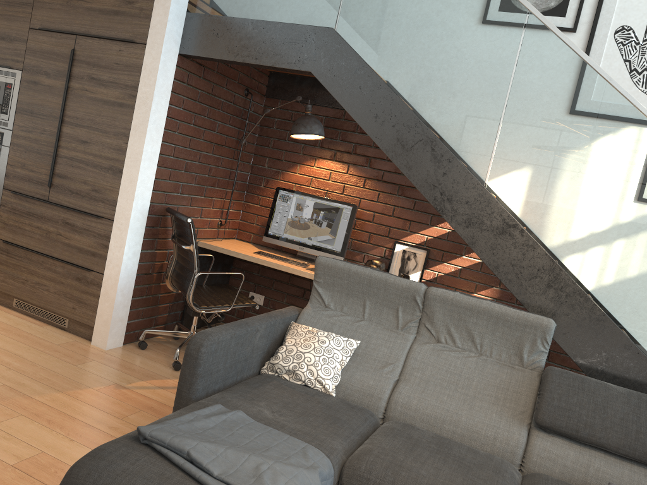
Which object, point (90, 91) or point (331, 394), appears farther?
point (90, 91)

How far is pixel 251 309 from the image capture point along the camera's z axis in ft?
15.9

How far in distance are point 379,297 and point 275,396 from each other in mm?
848

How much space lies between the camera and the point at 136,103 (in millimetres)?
3593

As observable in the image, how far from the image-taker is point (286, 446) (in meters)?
2.01

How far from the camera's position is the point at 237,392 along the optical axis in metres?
2.44

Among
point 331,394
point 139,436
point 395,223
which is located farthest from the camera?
point 395,223

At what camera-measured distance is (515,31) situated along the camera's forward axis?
2.91m

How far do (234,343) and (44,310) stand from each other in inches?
84.0

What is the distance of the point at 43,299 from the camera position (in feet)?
12.8

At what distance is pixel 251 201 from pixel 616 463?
11.0 feet

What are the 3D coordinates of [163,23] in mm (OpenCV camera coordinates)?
(-1003, -1375, 3509)

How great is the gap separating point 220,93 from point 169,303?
1.63 metres

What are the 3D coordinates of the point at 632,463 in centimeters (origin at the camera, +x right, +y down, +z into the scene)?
(131, 94, 238)

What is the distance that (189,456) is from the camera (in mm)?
1750

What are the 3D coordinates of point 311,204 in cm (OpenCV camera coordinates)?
(-9, -30, 445)

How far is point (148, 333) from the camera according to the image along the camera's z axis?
4.08 metres

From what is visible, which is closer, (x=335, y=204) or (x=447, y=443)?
(x=447, y=443)

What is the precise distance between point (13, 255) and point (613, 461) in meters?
3.92

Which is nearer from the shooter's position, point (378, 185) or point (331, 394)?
point (331, 394)

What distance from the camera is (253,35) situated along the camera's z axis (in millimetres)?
3446

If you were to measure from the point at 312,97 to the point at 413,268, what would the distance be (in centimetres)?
162

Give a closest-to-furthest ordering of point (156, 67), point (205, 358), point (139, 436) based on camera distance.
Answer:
point (139, 436), point (205, 358), point (156, 67)
